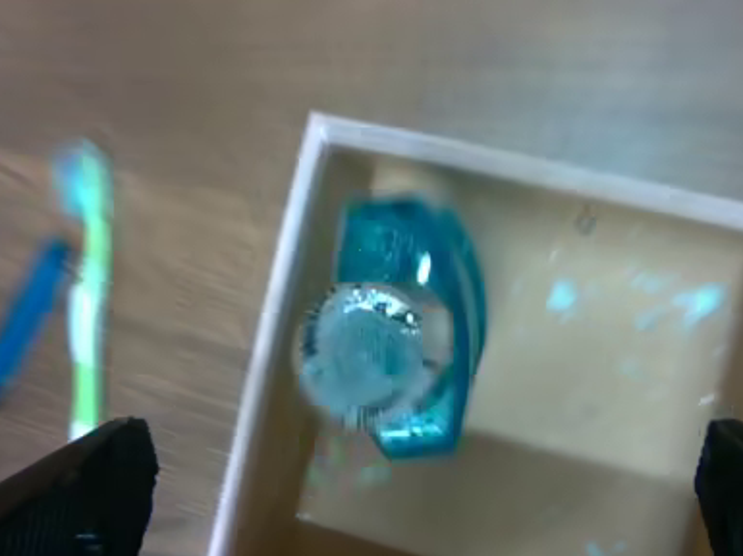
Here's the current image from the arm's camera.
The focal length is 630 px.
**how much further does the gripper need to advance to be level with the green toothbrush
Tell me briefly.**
To be level with the green toothbrush, the gripper must still advance 241 mm.

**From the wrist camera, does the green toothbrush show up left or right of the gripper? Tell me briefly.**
To grasp the green toothbrush, the jaws have to slide left.

